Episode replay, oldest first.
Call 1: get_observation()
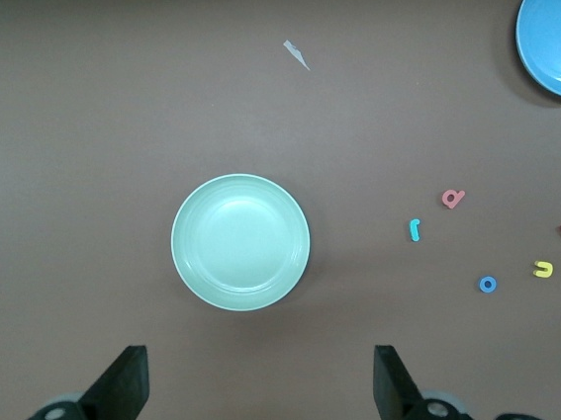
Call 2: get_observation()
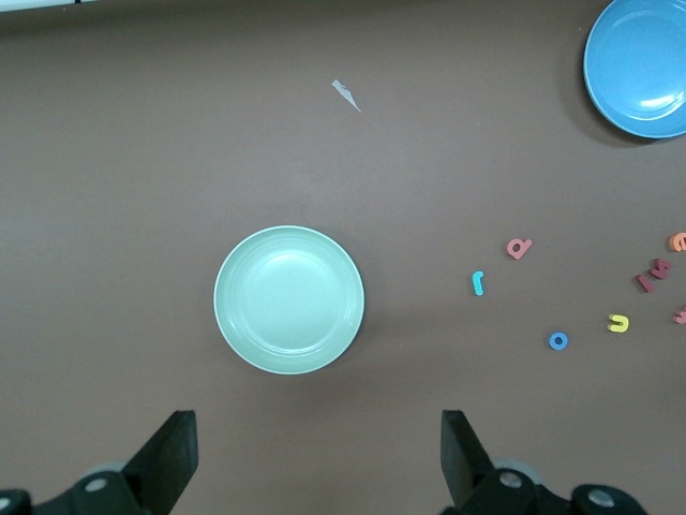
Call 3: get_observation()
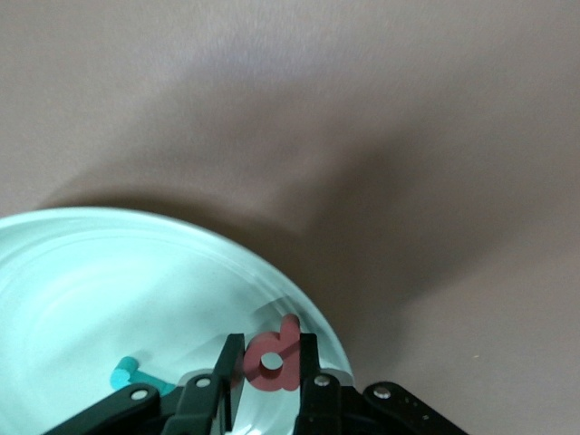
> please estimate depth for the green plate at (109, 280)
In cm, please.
14.8 cm.
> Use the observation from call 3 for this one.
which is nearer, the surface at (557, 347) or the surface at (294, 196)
The surface at (294, 196).
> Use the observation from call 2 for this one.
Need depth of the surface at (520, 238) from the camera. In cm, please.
57.0 cm.
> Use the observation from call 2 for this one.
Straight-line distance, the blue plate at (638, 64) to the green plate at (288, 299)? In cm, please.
57.0 cm.
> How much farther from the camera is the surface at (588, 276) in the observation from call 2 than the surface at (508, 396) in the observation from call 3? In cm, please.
39.0 cm.
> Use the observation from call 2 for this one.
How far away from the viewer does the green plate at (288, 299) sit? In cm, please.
56.4 cm.
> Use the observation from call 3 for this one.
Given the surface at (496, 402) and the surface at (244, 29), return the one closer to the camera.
The surface at (244, 29).
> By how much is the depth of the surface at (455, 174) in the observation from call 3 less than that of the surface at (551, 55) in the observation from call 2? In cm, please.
41.6 cm.
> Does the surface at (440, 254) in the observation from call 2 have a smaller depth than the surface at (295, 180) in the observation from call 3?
No.
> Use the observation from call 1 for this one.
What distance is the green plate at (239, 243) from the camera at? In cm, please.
56.6 cm.
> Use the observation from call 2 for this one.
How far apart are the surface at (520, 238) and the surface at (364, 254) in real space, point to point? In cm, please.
21.5 cm.
